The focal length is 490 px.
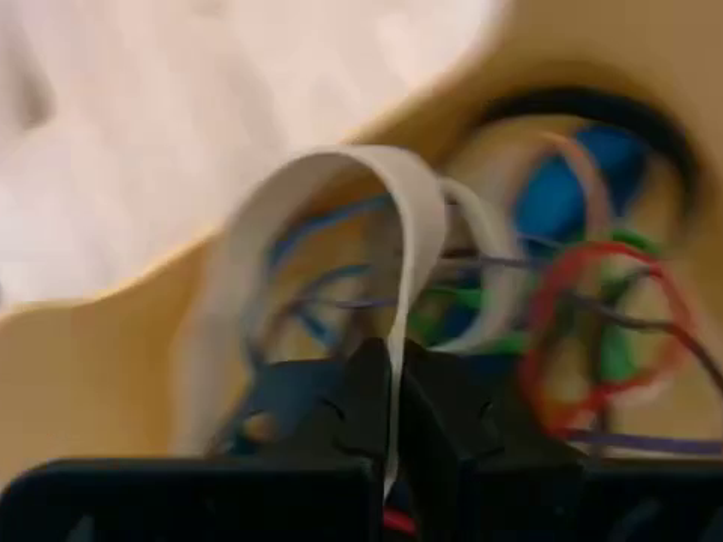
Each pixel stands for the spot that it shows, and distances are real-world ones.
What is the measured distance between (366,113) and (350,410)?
128mm

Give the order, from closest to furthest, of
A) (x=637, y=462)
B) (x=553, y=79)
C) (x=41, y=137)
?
(x=637, y=462), (x=553, y=79), (x=41, y=137)

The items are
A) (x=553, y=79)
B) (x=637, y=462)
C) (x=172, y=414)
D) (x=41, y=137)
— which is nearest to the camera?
(x=637, y=462)

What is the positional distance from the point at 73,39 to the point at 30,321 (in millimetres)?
140

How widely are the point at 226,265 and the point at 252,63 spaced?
8.7 cm

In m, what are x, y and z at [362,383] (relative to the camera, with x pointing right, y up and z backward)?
(0.000, -0.019, -0.080)

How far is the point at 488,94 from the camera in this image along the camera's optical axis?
0.125 metres

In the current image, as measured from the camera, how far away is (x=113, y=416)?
15.4 cm

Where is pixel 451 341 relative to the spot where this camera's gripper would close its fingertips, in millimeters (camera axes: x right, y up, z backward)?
(20, -1, -29)

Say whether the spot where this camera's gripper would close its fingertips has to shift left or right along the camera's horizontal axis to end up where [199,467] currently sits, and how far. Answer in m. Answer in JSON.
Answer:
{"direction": "left", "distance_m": 0.017}

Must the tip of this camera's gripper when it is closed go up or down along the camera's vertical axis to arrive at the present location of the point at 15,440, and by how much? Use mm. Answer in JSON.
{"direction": "down", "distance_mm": 29}

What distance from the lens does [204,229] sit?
0.192m

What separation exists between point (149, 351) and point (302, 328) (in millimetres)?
54

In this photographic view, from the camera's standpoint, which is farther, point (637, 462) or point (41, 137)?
point (41, 137)

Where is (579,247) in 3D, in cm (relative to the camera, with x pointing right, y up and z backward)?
(5.6, 0.6, -12.8)

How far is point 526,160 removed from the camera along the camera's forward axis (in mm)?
131

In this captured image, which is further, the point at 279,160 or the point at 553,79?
the point at 279,160

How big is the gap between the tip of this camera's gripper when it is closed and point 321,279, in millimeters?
53

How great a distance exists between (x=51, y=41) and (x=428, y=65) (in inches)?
6.59

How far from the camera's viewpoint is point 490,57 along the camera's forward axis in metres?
0.116

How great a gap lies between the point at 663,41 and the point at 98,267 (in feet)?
0.697

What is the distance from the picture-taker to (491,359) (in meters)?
0.132

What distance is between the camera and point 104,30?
20.0 cm

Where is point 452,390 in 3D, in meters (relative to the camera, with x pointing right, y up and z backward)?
(0.015, -0.019, -0.079)

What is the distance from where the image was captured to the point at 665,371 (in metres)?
0.142

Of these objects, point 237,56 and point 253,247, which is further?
point 237,56

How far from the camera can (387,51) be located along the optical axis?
0.170 m
